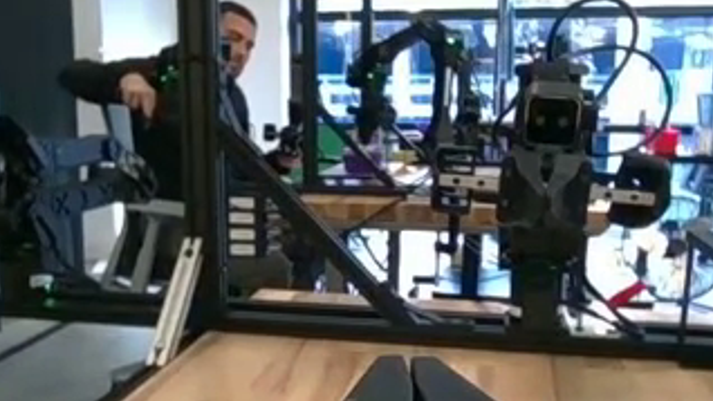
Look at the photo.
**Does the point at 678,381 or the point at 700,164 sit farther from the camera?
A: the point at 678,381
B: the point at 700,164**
B

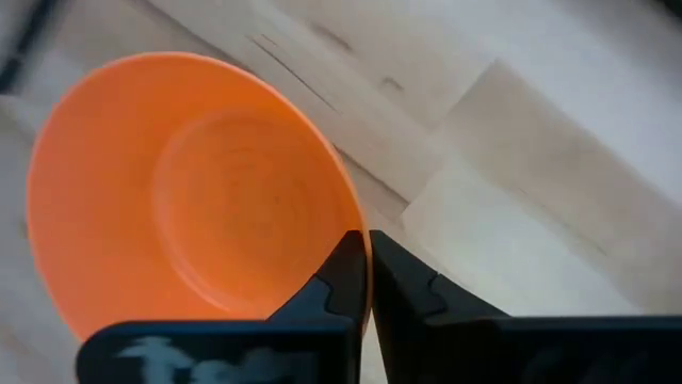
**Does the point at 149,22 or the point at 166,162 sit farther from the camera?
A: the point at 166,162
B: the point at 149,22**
B

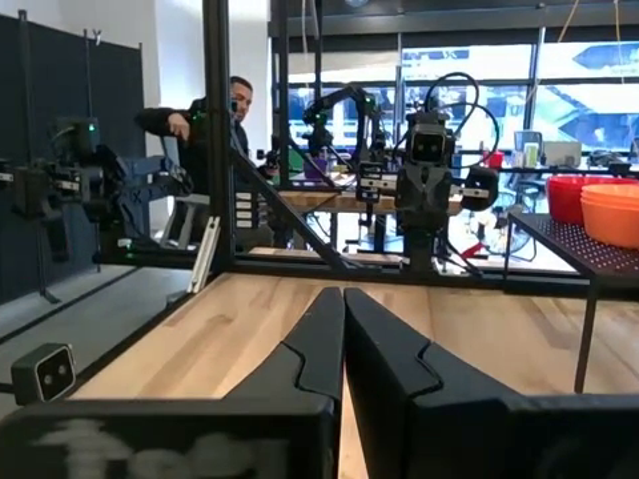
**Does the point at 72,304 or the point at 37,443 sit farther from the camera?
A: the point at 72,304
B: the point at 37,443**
A

